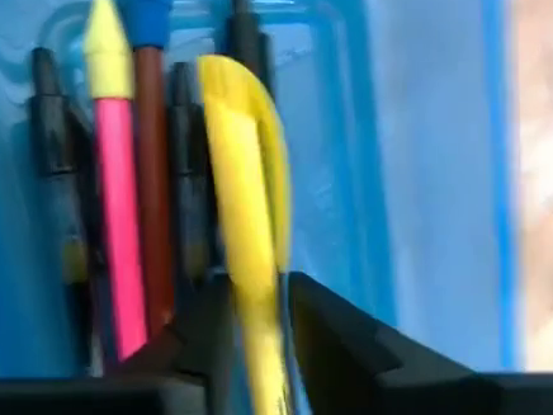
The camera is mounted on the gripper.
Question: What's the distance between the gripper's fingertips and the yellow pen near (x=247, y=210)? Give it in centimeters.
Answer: 2.6 cm

